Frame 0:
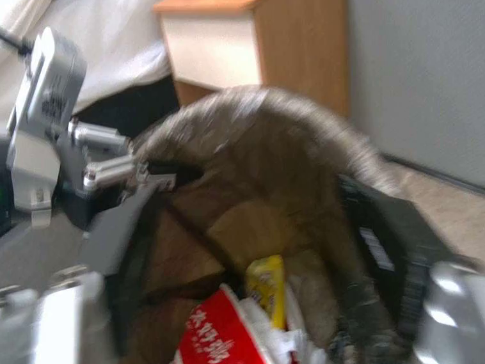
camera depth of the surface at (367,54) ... 32 in
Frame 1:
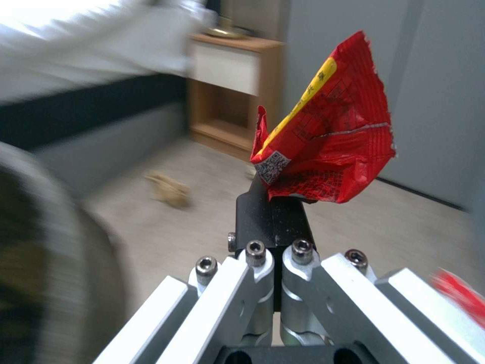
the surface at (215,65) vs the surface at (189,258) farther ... the surface at (215,65)
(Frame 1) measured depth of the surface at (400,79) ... 43 in
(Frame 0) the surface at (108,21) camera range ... 28 in
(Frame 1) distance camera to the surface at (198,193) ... 42 in
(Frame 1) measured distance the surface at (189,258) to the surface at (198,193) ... 12 in
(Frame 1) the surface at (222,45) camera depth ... 45 in
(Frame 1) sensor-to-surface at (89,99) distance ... 34 in
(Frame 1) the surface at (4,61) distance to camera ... 25 in
